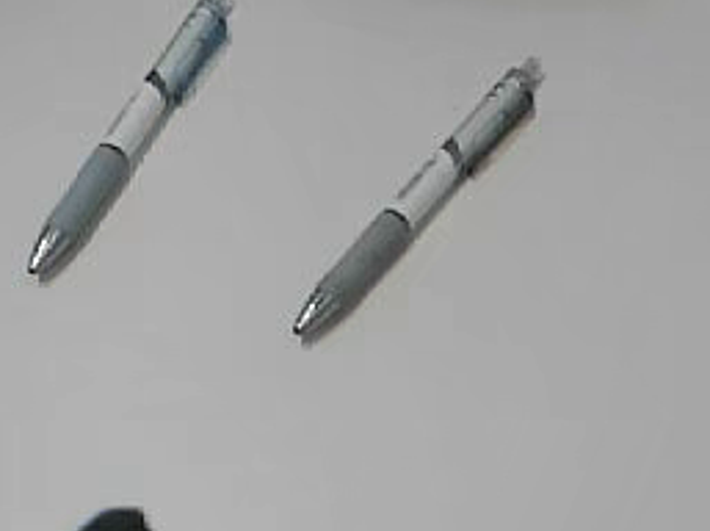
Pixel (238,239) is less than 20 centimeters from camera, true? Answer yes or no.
no

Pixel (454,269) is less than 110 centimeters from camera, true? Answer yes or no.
yes

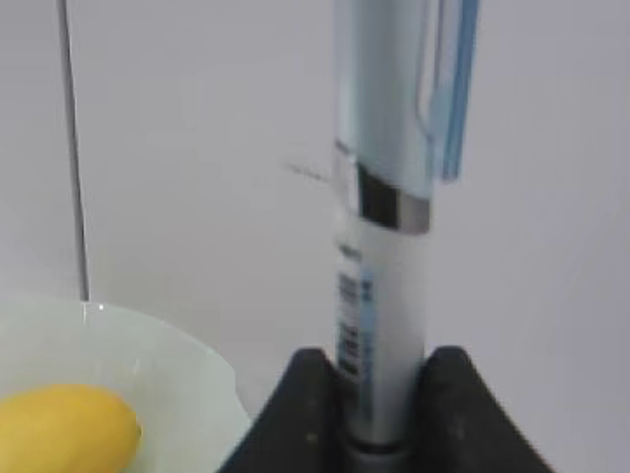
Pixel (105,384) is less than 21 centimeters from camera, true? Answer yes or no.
no

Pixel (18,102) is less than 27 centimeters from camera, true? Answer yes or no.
no

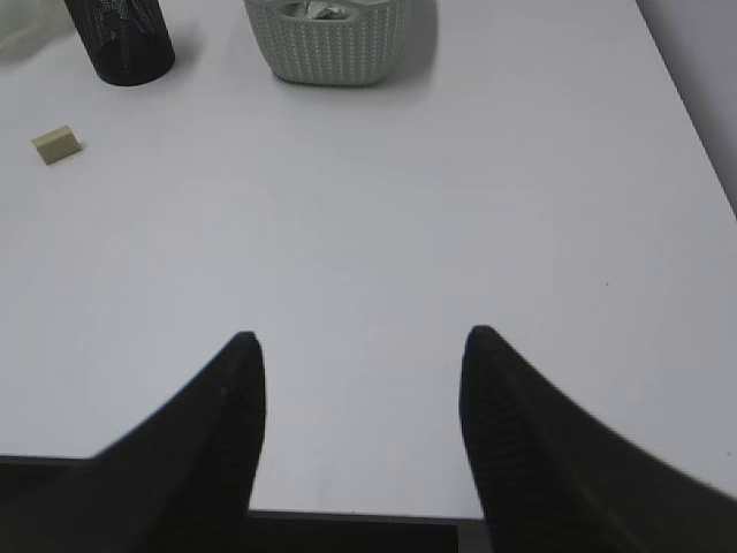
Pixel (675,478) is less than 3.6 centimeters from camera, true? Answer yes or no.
no

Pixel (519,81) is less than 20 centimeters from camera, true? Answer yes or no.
no

